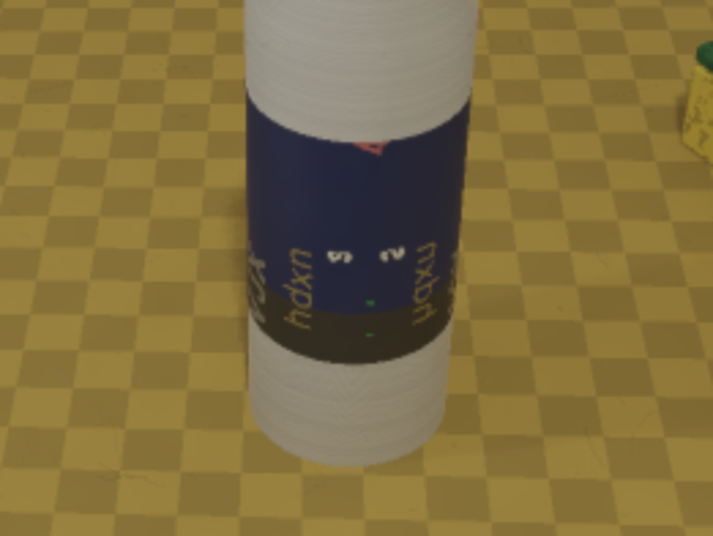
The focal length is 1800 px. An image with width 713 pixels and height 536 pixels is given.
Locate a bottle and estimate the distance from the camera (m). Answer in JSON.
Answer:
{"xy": [359, 86], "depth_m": 0.449}

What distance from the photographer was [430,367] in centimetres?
52.1

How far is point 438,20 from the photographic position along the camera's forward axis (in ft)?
1.474

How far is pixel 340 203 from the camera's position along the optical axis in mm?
472

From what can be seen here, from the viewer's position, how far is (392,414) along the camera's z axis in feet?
1.712
